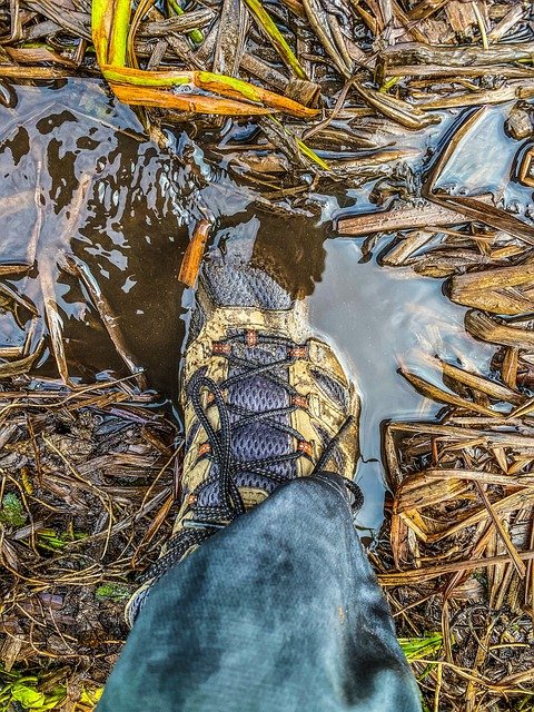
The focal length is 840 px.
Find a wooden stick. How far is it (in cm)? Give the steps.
Location: (399, 220)
Edges: (337, 227), (470, 218)
Size in the image = √((470 − 337)² + (227 − 218)²) = 133 px
Actual size ≈ 8.4 cm
Distance = focal length × actual size / size in the image = 840 × 8.4 / 133 = 53.1 cm
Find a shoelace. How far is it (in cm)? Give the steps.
Location: (233, 466)
Edges: (157, 577), (293, 344)
Size in the image = √((293 − 157)² + (577 − 344)²) = 270 px
Actual size ≈ 15.8 cm
Distance = focal length × actual size / size in the image = 840 × 15.8 / 270 = 49.2 cm
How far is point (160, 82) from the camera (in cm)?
48.7
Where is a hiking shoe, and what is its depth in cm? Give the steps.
Location: (254, 407)
Edges: (130, 621), (277, 284)
Size in the image = √((277 − 130)² + (621 − 284)²) = 368 px
Actual size ≈ 23.7 cm
Distance = focal length × actual size / size in the image = 840 × 23.7 / 368 = 54.1 cm
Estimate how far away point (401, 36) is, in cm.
49.8
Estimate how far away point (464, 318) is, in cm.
55.1
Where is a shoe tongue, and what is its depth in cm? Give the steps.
Location: (260, 403)
Edges: (256, 345), (269, 468)
Size in the image = √((269 − 256)² + (468 − 345)²) = 124 px
Actual size ≈ 7.9 cm
Distance = focal length × actual size / size in the image = 840 × 7.9 / 124 = 53.5 cm
